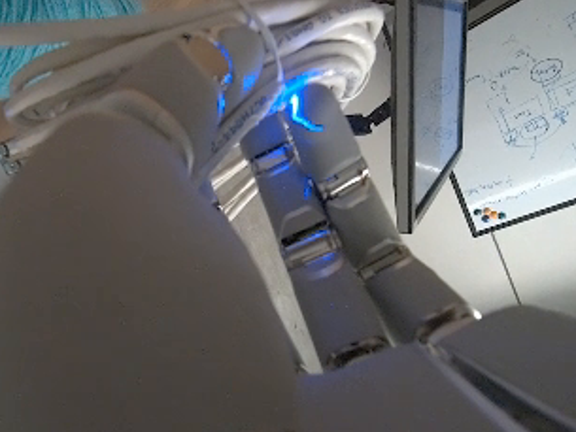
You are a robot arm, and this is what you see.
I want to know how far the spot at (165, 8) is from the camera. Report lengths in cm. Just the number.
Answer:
57.2
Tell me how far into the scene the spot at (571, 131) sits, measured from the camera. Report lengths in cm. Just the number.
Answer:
202.3
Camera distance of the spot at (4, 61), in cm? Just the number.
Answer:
27.4
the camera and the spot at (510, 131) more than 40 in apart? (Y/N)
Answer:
Y
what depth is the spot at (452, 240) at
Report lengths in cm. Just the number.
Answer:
238.3
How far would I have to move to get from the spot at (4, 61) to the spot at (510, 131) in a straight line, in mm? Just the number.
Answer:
2082
